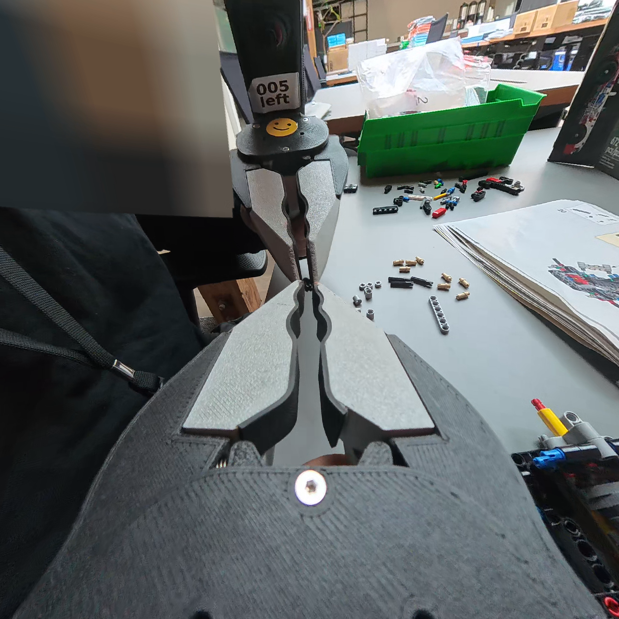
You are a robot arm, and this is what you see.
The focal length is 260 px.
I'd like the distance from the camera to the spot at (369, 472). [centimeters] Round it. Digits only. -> 5
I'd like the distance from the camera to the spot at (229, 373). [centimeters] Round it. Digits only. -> 8
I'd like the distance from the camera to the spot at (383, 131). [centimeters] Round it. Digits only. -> 47
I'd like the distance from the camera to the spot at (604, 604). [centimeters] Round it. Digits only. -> 10
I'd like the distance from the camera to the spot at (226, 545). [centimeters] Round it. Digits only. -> 4
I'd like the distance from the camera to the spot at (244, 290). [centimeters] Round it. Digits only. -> 117
